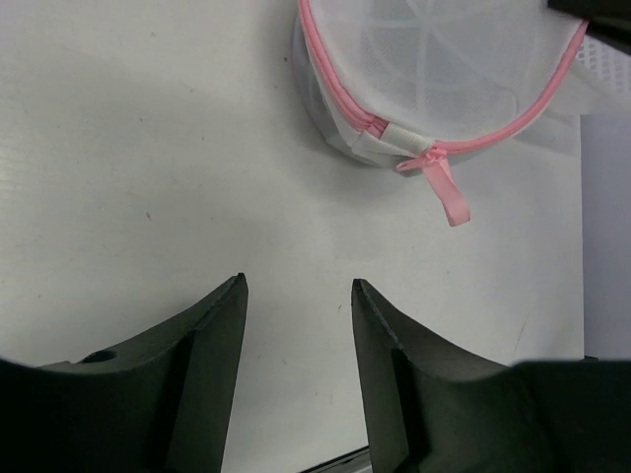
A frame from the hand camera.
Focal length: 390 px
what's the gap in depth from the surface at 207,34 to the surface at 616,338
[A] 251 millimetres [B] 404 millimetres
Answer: B
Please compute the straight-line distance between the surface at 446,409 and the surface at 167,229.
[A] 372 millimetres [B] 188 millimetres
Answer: B
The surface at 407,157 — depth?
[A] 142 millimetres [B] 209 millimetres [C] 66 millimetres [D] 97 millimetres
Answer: B
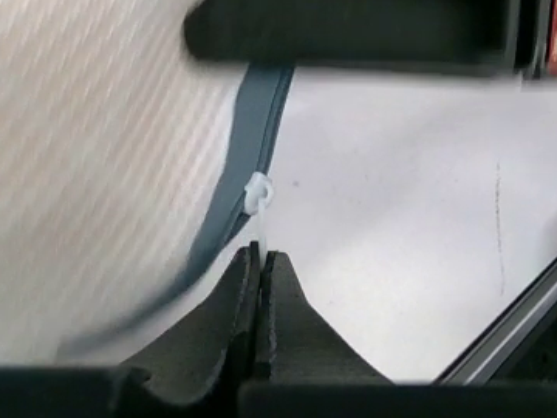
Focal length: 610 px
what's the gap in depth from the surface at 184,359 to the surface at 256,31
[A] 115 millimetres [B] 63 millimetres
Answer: B
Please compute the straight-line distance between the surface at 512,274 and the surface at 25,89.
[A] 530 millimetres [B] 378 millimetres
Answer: B
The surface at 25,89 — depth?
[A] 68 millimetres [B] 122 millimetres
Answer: B
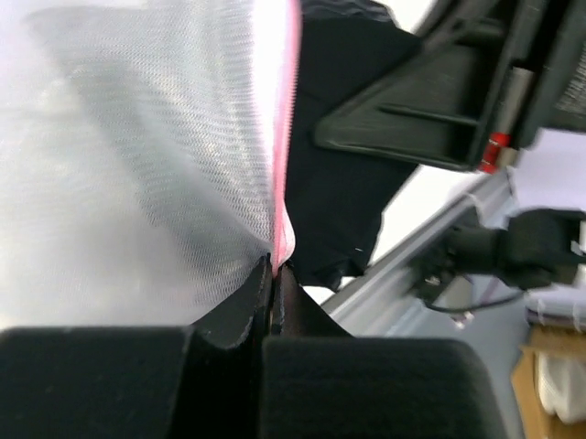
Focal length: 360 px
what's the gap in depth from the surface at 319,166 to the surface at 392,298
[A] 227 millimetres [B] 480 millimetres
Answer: A
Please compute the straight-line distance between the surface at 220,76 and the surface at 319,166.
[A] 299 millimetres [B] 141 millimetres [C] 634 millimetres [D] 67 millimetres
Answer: D
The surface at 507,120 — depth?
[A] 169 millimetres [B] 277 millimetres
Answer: A
